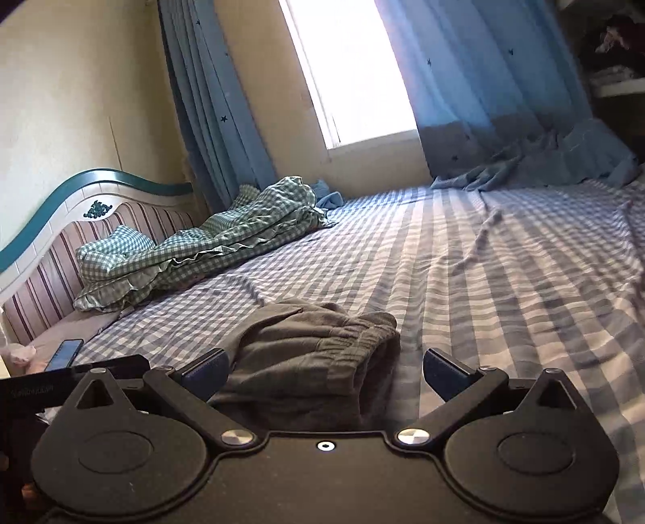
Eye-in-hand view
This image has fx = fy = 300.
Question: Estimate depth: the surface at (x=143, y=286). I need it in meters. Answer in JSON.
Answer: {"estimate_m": 0.784}

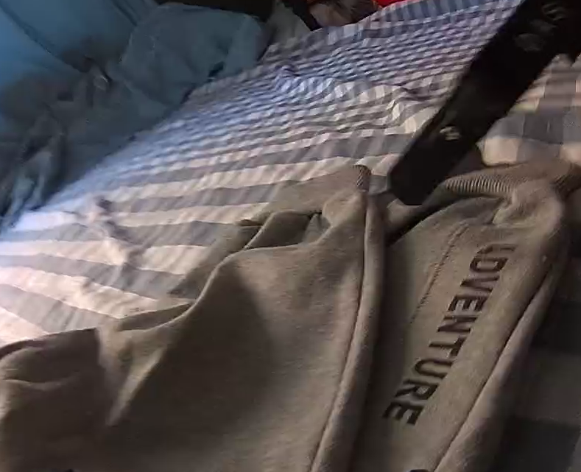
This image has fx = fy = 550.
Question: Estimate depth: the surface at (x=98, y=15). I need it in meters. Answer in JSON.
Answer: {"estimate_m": 1.438}

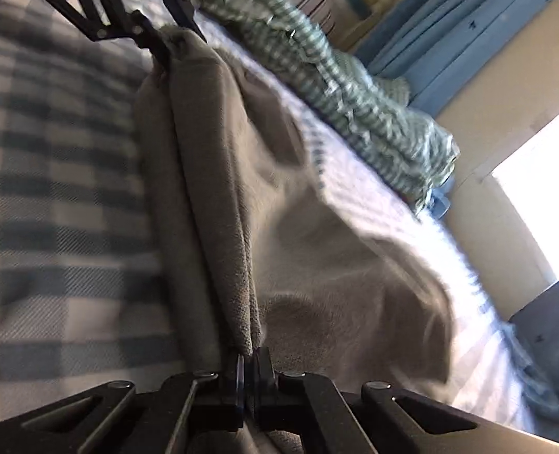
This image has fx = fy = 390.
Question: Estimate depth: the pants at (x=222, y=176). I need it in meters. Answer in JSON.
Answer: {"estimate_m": 0.191}

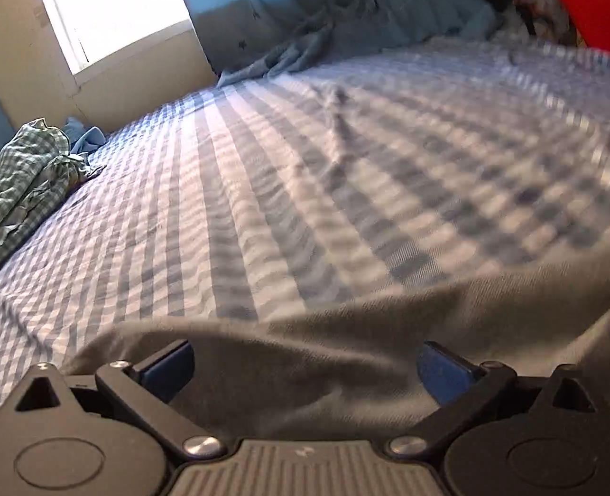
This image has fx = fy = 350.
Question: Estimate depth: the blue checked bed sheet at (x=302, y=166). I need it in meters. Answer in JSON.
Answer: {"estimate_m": 0.377}

